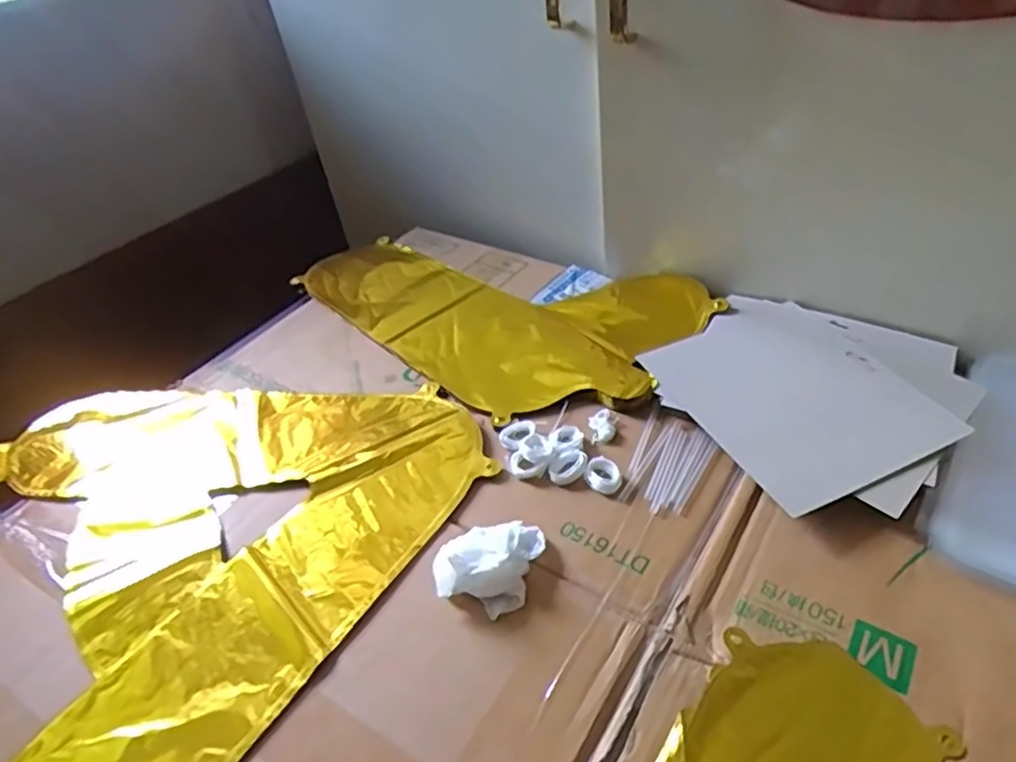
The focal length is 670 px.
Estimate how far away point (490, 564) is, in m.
0.407
